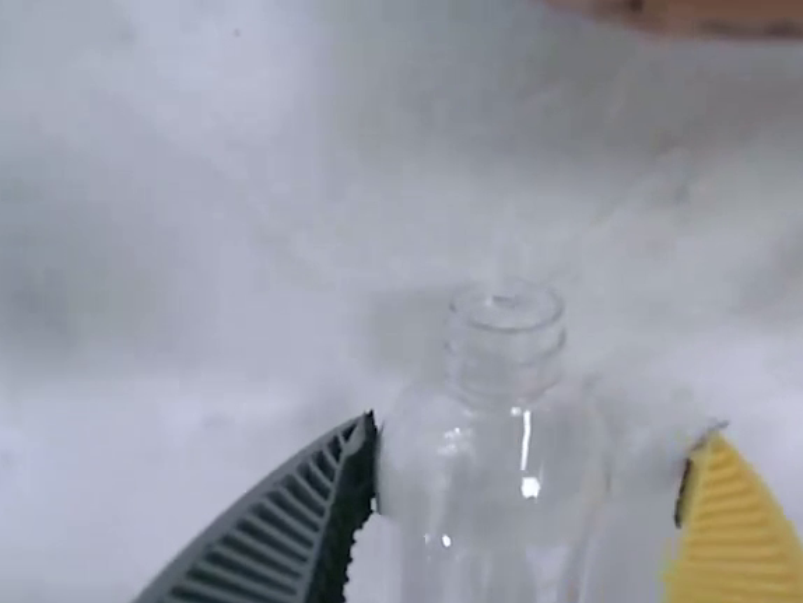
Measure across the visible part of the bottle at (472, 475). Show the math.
Real size ≈ 5.0 cm
Edges: (378, 475), (607, 475)
Size in pixels = 607 - 378 = 229 px
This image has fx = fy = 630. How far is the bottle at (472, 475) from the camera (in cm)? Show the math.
Depth = focal length × real size / size in pixels = 630 × 5.0 / 229 = 13.8 cm
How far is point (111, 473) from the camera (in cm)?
14.5
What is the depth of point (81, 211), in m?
0.116
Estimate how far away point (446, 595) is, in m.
0.140
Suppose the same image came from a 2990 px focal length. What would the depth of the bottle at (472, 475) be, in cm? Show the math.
Depth = focal length × real size / size in pixels = 2990 × 5.0 / 229 = 65.3 cm
